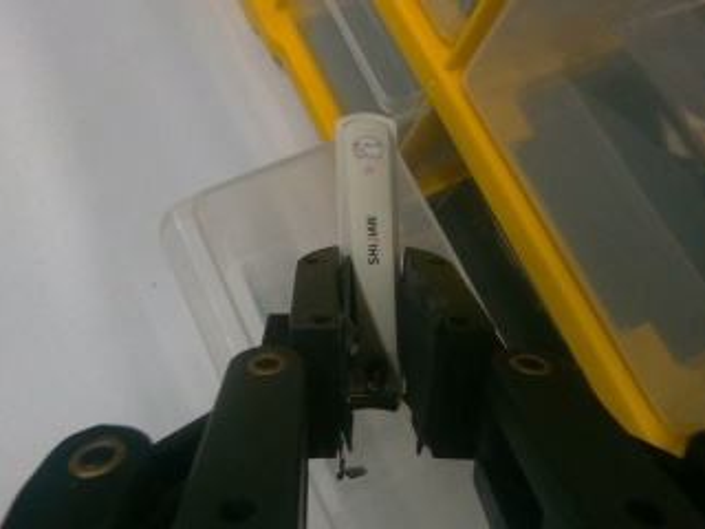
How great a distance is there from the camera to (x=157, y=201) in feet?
0.791

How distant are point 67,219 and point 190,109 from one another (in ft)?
0.287

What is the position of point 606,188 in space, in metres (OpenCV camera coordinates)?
(0.060, -0.018, 0.118)

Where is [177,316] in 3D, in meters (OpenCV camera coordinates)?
(-0.085, 0.025, 0.227)

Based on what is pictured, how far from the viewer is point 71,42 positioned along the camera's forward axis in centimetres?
25.7

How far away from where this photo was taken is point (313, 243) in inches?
5.72

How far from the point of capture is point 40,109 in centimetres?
24.3

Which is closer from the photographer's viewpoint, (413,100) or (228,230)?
(228,230)

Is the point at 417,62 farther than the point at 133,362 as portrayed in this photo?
No

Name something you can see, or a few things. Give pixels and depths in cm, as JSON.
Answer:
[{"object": "open drawer", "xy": [230, 241], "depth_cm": 13.9}, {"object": "slim white stick", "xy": [366, 199], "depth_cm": 9.3}]

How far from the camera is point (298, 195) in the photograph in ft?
0.484

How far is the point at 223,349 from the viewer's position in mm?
132

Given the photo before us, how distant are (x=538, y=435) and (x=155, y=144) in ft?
0.804

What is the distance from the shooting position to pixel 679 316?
0.112m

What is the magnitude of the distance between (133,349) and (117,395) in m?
0.022

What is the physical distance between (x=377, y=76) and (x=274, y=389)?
0.454 feet

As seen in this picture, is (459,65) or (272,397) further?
(459,65)

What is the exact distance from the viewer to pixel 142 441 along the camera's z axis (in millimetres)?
59
